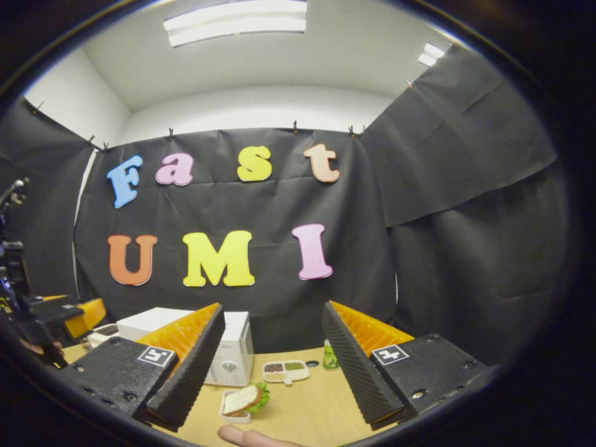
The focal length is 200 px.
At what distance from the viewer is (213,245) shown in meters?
0.89

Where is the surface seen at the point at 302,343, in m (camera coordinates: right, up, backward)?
(0.046, -0.660, -0.812)

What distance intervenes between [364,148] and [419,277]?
94.0 centimetres

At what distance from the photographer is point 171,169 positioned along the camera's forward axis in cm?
91.3

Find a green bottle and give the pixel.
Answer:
(329,354)

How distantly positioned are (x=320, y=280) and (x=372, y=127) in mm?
1095

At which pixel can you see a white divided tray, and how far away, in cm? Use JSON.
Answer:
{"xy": [285, 371], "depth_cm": 52.8}

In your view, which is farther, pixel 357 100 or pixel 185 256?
pixel 357 100

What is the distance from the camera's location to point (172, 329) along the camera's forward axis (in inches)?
3.29

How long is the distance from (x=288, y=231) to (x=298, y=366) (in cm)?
69.8

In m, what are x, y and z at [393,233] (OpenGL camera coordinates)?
(0.517, -0.058, -0.984)

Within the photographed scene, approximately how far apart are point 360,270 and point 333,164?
0.69 m

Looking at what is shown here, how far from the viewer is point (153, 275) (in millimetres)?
762

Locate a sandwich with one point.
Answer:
(244, 399)

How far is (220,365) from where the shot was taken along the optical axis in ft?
1.27

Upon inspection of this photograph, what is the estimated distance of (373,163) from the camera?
112.3 cm

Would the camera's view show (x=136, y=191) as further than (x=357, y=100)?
No

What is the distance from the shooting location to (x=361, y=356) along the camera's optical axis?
73 mm

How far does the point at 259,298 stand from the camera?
84.9 cm

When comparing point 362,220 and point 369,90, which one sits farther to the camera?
point 369,90

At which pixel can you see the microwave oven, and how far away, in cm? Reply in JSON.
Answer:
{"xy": [233, 347], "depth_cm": 41.1}
